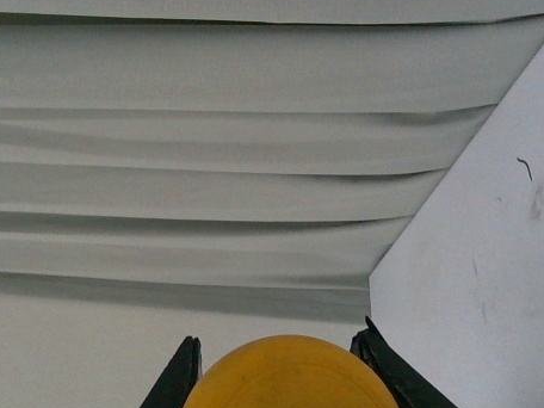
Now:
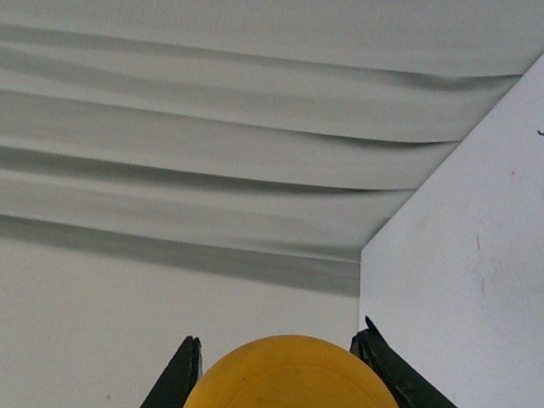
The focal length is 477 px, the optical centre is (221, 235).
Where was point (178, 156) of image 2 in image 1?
[177, 206]
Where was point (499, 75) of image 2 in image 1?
[475, 107]
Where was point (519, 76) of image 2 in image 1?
[495, 106]
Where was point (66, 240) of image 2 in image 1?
[78, 291]
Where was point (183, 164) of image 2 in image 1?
[183, 212]
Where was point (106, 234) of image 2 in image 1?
[117, 282]
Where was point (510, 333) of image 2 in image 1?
[514, 357]
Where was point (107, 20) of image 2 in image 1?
[98, 95]
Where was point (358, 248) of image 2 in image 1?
[365, 275]
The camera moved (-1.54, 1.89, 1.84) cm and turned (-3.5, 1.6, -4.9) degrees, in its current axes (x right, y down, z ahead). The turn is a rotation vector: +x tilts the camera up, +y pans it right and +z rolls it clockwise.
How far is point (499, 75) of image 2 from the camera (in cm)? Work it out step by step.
Match in image 1: (475, 107)
Lens distortion: small
Without the rotation = (475, 107) rotated by (3.5, -1.6, 4.9) degrees = (473, 99)
Disparity in x = 473 - 499 = -26 px
Pixels from centre = 473 - 221 = 252 px
Depth = (focal length · move right - pixels from centre · move ahead) / disparity = (477 · (-1.54) - 252 · 1.84) / (-26) = (-734.58 - 463.68) / (-26) = -1198.26 / (-26) = 46.1 cm
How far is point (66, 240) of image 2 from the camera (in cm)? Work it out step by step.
Match in image 1: (78, 291)
Lens distortion: small
Without the rotation = (78, 291) rotated by (3.5, -1.6, 4.9) degrees = (61, 249)
Disparity in y = 249 - 240 = 9 px, too small to triangulate
Depth by eye ≈ 89.1 cm
